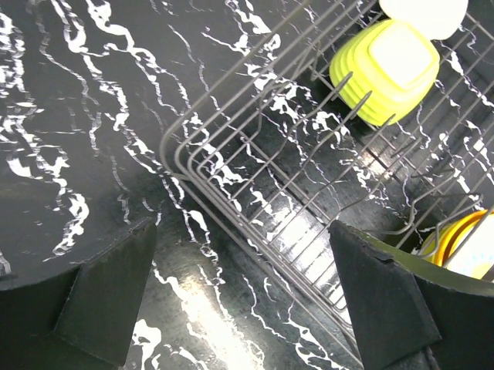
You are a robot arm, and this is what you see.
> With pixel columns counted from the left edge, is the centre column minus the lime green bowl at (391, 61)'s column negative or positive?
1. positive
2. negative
2
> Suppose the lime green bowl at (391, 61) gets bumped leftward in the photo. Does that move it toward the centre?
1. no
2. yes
2
